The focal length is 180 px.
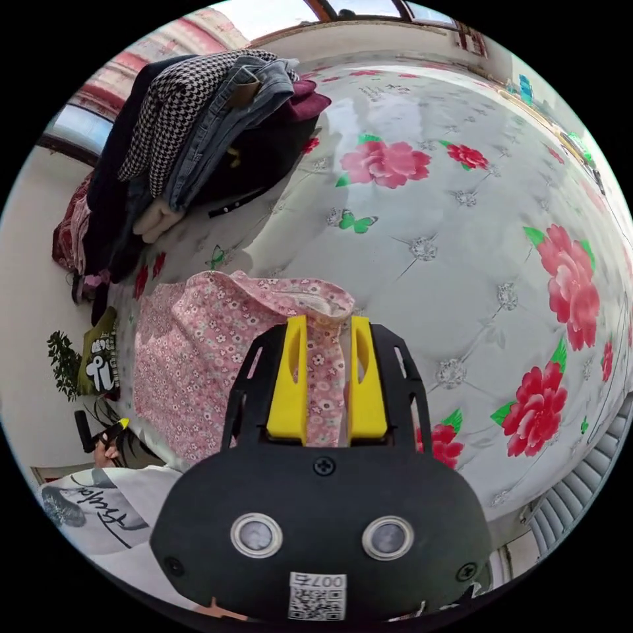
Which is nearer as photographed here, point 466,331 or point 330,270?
point 466,331

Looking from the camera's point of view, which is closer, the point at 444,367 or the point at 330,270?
the point at 444,367

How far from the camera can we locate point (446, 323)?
0.164m

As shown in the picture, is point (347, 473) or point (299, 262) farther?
point (299, 262)

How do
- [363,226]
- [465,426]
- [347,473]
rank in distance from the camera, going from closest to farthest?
[347,473], [465,426], [363,226]

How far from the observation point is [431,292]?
17.3 centimetres

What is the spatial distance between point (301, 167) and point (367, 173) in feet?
0.401

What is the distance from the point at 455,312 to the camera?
0.530ft

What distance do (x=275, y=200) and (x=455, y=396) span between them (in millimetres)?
369

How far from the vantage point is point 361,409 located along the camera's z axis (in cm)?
6.5

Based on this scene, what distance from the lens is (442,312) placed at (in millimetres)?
167

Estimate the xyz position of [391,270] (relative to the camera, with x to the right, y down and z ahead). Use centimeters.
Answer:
(8.2, -5.7, 19.0)

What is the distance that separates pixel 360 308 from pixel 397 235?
3.92 inches

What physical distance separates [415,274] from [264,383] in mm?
184

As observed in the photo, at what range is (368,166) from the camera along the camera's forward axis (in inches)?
8.58

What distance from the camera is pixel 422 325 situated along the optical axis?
173 mm

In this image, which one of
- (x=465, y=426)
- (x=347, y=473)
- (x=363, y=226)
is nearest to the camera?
(x=347, y=473)

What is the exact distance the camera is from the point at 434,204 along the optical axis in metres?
0.181

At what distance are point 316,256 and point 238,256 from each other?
0.136 m

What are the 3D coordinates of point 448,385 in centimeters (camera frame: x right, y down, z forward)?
(13.4, 6.5, 15.6)

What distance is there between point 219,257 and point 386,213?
274mm

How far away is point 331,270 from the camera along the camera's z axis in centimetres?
21.3

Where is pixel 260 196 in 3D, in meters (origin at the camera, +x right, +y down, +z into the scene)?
(-0.105, -0.225, 0.279)
